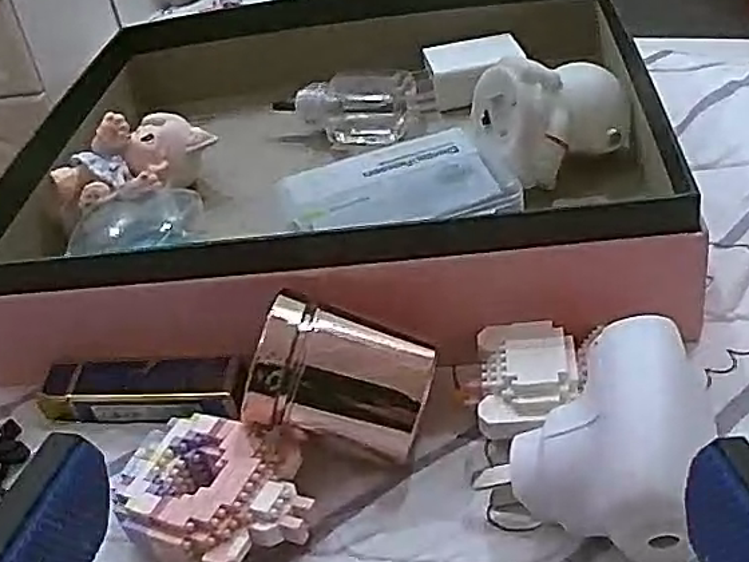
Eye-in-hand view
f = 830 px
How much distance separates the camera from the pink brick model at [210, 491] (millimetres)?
It's about 228 mm away.

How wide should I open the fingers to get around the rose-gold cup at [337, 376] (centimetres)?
About 3.6 cm across.

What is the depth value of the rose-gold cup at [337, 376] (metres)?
0.237 m, roughly.

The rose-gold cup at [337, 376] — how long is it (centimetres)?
Approximately 5.2 cm.

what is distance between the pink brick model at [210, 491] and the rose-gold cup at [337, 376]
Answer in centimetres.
~5.1 cm

